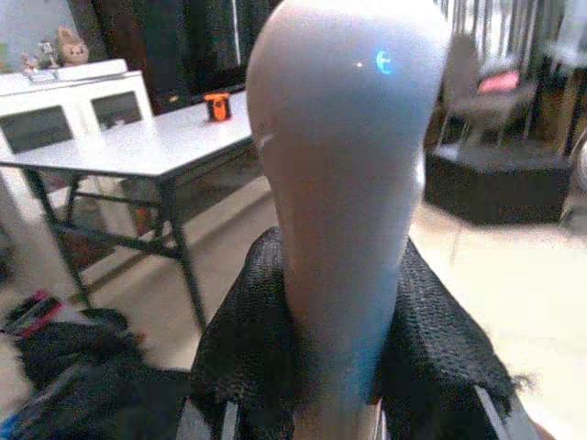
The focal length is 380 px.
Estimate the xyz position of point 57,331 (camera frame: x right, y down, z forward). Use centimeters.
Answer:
(-57.0, 26.4, 89.3)

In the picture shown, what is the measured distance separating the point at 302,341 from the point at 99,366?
982 mm

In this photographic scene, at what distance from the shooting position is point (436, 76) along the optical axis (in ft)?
0.21

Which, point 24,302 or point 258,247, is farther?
point 24,302

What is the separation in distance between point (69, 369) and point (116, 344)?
111 millimetres

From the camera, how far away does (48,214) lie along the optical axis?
1.09 m

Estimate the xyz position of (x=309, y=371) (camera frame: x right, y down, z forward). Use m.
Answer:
(0.002, 0.027, 0.067)

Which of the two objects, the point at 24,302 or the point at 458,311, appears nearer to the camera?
the point at 458,311

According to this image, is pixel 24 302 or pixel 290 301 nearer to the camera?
pixel 290 301

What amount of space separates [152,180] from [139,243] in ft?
0.93

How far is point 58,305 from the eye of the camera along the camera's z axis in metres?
0.92

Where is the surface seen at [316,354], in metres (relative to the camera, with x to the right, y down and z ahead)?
(0.004, 0.023, 0.065)

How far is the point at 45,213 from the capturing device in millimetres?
1089

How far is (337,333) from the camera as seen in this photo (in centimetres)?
6.1

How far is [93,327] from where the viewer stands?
0.91 metres

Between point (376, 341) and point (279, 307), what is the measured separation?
1.7 centimetres

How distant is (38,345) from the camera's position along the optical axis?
880 mm

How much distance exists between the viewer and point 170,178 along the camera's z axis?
0.73m

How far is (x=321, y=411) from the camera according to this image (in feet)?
0.23

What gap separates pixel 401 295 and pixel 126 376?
3.048ft

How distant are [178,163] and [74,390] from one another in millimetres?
545
